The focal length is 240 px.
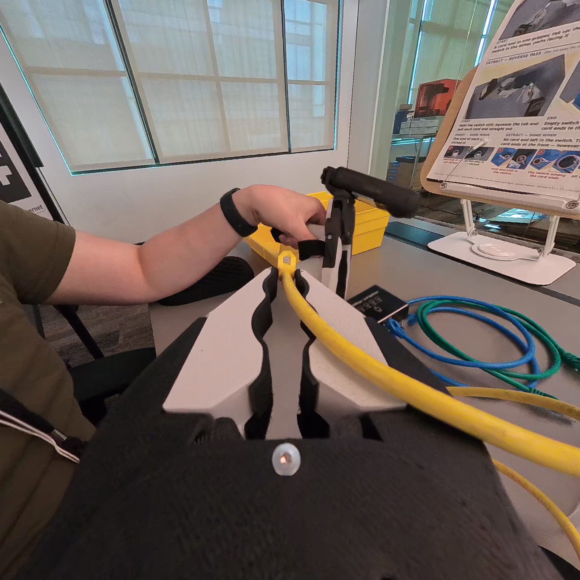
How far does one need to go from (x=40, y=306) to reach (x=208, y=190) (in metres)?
1.80

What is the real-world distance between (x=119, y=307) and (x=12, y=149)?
1.31 m

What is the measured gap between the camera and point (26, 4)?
66.38 inches

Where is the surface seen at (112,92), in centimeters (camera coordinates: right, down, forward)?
(-150.7, -167.7, 207.0)

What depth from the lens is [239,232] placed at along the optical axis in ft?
1.18

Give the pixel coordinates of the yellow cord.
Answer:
(392,379)

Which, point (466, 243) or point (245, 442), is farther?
point (466, 243)

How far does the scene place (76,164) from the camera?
2133 millimetres

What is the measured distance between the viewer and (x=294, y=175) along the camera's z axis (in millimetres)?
3182

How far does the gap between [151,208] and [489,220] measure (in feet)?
11.71

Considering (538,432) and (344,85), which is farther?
(344,85)

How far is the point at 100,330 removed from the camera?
59.08 inches

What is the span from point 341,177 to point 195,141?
281.1 centimetres

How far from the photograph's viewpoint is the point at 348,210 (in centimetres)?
31.5

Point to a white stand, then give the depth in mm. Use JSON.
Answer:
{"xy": [502, 257], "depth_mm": 499}

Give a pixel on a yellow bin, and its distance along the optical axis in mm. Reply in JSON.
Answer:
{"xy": [364, 219], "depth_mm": 513}

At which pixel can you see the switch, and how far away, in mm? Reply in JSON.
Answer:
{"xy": [378, 303], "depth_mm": 349}

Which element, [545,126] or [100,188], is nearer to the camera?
[545,126]

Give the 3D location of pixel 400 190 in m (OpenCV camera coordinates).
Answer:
(0.127, -0.114, 0.280)

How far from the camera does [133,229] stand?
2507 millimetres

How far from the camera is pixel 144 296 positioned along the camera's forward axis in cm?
39.7
